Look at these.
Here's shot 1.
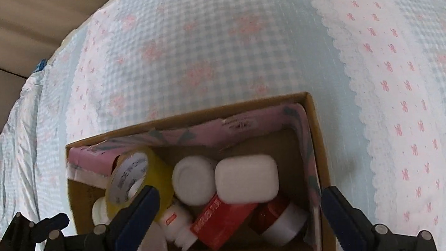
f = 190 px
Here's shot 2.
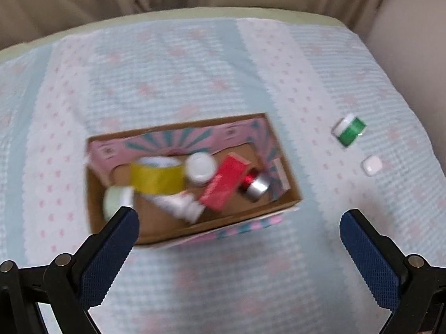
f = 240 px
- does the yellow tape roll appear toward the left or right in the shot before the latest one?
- left
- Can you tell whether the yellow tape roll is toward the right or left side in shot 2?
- left
